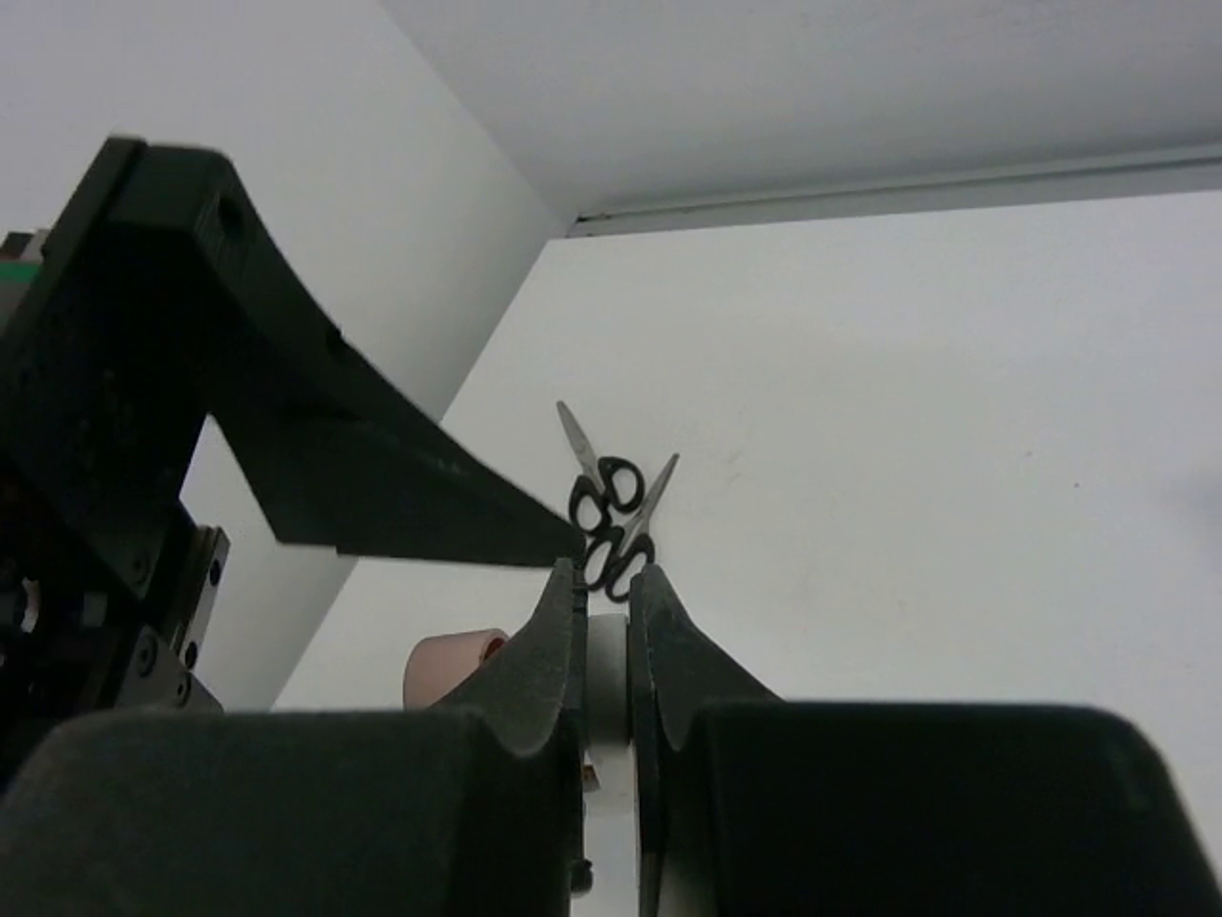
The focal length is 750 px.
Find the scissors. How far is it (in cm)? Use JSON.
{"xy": [625, 543], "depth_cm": 52.7}
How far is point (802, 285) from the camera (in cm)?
56.2
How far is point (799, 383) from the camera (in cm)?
51.8
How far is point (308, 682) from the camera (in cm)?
65.0
